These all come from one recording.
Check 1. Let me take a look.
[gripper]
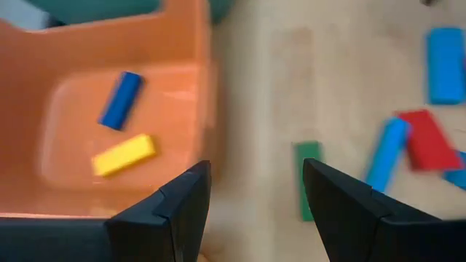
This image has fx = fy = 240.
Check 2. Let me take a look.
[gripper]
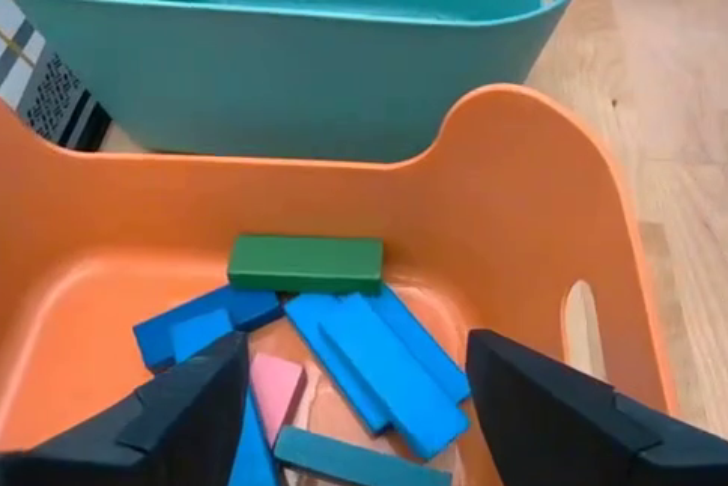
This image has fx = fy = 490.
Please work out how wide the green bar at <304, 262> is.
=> Maybe 2.8 centimetres.
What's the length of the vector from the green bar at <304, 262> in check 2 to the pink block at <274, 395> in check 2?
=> Looks like 6.6 centimetres.
